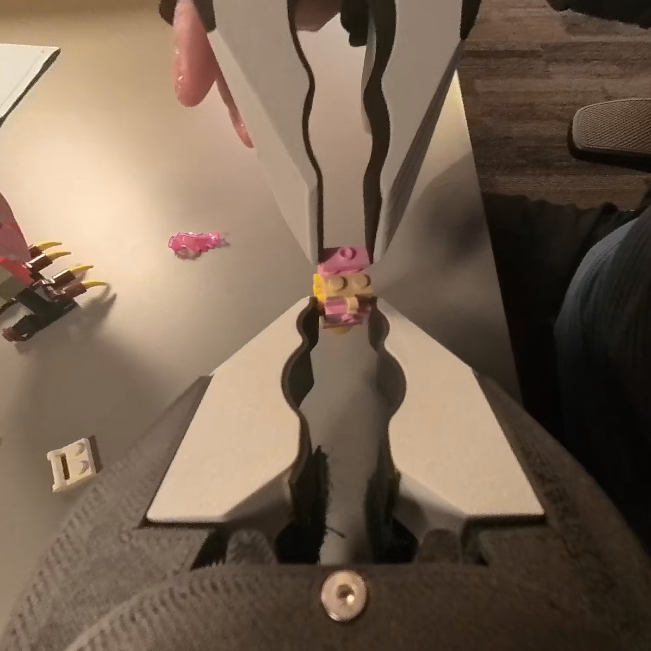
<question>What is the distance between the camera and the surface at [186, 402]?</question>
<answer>about 9 cm</answer>
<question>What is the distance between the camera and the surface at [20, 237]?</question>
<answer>about 16 cm</answer>
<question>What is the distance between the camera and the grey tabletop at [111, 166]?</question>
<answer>about 25 cm</answer>
